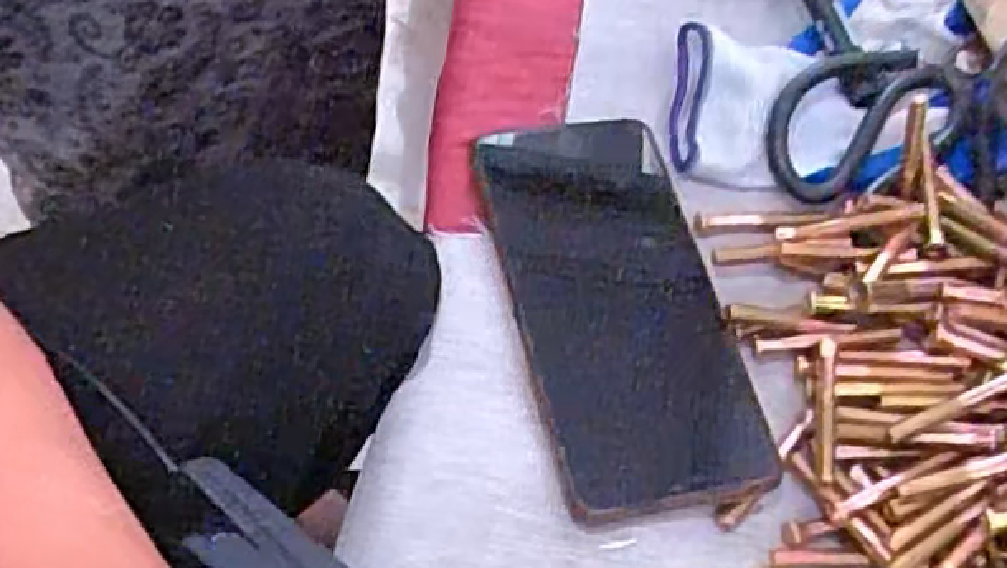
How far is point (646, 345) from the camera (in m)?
0.409
